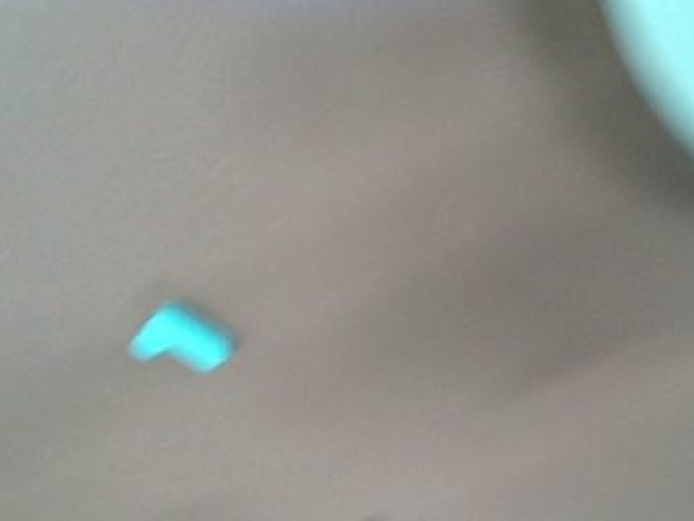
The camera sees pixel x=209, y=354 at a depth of 0.24 meters.
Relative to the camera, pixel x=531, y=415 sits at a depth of 0.27 meters.
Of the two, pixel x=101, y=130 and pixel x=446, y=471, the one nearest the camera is pixel x=101, y=130.
